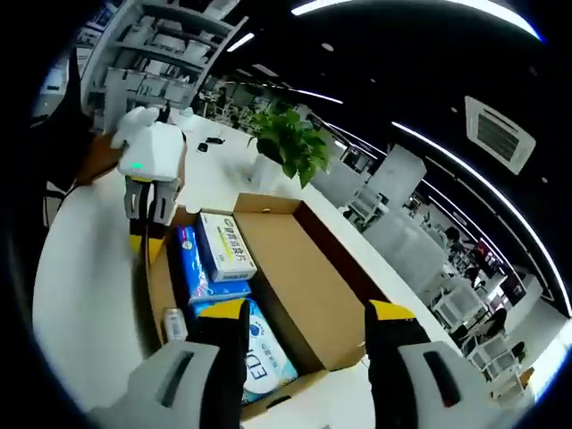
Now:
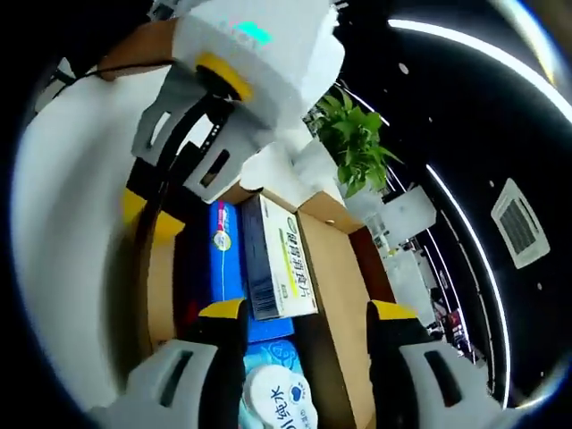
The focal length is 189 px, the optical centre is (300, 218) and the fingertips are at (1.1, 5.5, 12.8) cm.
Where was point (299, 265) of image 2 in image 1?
[236, 243]
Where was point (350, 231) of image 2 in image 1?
[292, 211]
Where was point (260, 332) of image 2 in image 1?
[219, 290]
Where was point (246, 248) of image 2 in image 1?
[202, 244]
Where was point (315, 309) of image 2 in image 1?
[253, 268]
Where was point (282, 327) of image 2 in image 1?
[237, 287]
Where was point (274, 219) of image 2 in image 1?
[213, 223]
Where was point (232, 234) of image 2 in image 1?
[192, 239]
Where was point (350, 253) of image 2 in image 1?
[296, 227]
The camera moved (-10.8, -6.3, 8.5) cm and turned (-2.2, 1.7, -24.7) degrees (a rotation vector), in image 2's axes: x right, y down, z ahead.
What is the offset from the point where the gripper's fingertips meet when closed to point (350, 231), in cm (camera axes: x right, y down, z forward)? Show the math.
Same point in image 1: (292, 211)
Lens distortion: small
Without the rotation = (292, 211) rotated by (2.2, -1.7, 24.7) degrees = (292, 200)
Disparity in x = 292 − 350 = -58 px
Pixels from centre = 292 − 300 = -8 px
Depth = (focal length × move right − pixels from centre × move ahead) / disparity = (189 × (-10.8) − (-8) × 8.5) / (-58) = (-2041.2 − (-68)) / (-58) = -1973.2 / (-58) = 34.0 cm
Right of the camera ≈ 9.3 cm
Down from the camera ≈ 2.6 cm
From the fingertips = (right, down, depth) − fingertips = (9.3, 2.6, 34.0) − (1.1, 5.5, 12.8) = (8.2, -2.9, 21.2) cm
Would closing now pinch that exact spot? no
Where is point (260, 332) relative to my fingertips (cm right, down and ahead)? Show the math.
Same point in image 1: (219, 290)
Lens distortion: too large to triangulate
Estimated depth ≈ 13.5 cm
Right of the camera ≈ -3.3 cm
Down from the camera ≈ 9.6 cm
From the fingertips = (right, down, depth) − fingertips = (-3.3, 9.6, 13.5) − (1.1, 5.5, 12.8) = (-4.4, 4.1, 0.7) cm
Would closing now pinch that exact spot? no
